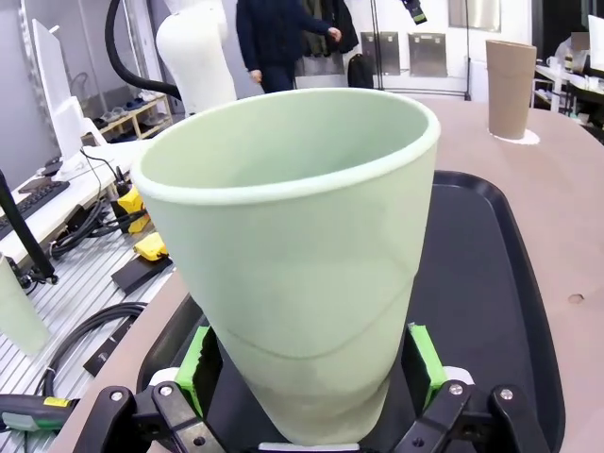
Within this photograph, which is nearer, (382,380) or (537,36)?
(382,380)

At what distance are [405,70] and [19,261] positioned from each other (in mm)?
3920

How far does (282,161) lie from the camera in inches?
5.37

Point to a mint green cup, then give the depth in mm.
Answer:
[293,274], 70 mm

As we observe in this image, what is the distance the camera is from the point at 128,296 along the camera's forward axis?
50.0 centimetres

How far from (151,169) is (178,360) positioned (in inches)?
6.71

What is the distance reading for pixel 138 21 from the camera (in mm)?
2946

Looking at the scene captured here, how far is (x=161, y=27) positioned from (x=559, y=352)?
0.66 metres

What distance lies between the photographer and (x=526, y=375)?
170 mm

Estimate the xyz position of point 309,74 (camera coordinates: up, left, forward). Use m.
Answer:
(1.890, -0.070, 3.725)

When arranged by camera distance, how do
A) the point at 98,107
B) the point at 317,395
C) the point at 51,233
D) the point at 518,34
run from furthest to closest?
1. the point at 518,34
2. the point at 98,107
3. the point at 51,233
4. the point at 317,395

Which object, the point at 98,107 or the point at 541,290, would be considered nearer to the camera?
the point at 541,290

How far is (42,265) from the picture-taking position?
1.360 feet

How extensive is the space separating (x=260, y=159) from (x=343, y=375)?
0.09 m

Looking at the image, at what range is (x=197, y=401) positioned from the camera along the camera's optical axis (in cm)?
9.9

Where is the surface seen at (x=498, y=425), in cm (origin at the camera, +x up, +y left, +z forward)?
(-5.4, -5.6, 7.6)

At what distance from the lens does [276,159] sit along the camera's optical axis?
136 millimetres

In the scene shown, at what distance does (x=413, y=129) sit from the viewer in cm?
9.6
